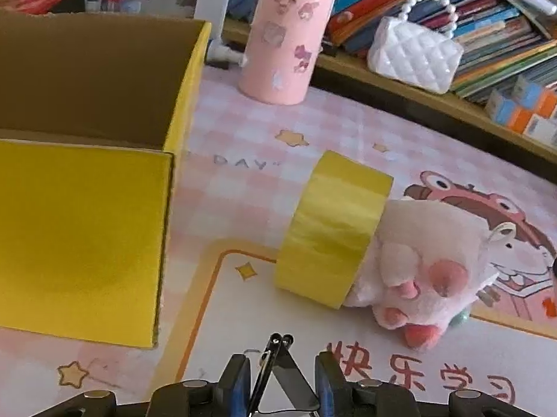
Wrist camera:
[request] Estimate the distance that separates the pink plush paw at (447, 276) and the yellow tape roll at (333, 224).
[A] 3cm
[B] 14cm
[C] 2cm
[D] 7cm
[reply] D
[request] Let's figure out how wide the yellow tape roll at (333, 224) is.
[A] 7cm
[B] 4cm
[reply] B
[request] If you measured the yellow tape roll at (333, 224) with a tape, what would you get along its longest side?
[A] 12cm
[B] 9cm
[reply] B
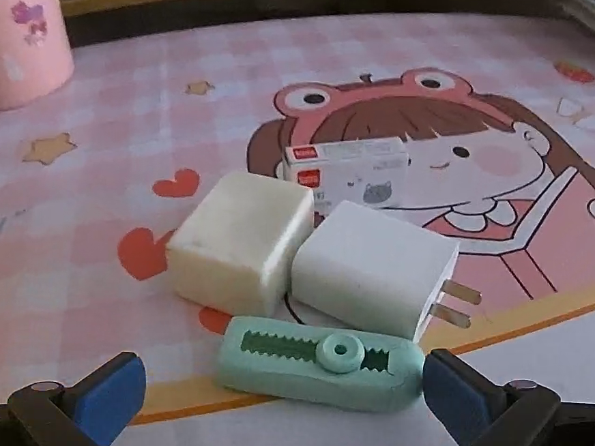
[request] Let's figure out how wide the small cream cube at (230, 255) is.
[A] 4cm
[B] 3cm
[C] 7cm
[reply] A
